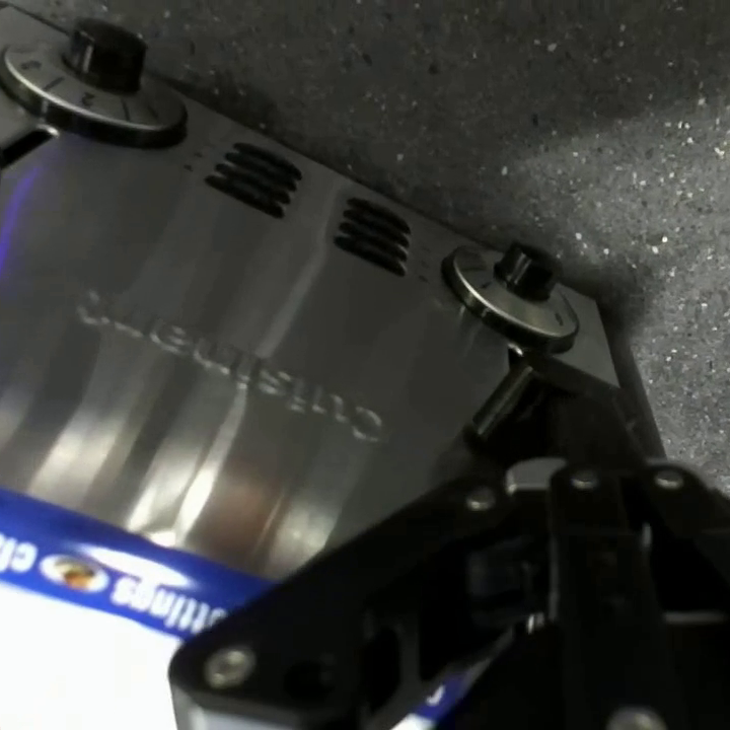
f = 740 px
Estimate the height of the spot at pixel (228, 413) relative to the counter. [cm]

Measured up from the counter, the spot at pixel (228, 413) is at 14.6 cm.

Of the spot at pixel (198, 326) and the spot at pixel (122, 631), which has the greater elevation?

The one that's higher is the spot at pixel (122, 631).

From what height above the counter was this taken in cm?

The camera is 26.5 cm above the counter.

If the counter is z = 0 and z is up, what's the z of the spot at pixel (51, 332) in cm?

Relative to the counter, the height of the spot at pixel (51, 332) is 14.3 cm.

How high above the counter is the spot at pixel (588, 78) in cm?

Measured up from the counter, the spot at pixel (588, 78) is at 0.0 cm.

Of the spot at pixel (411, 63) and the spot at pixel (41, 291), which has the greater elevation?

The one that's higher is the spot at pixel (41, 291).

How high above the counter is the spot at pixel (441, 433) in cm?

Measured up from the counter, the spot at pixel (441, 433) is at 12.9 cm.

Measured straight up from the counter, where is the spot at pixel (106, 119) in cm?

The spot at pixel (106, 119) is 6.9 cm above the counter.

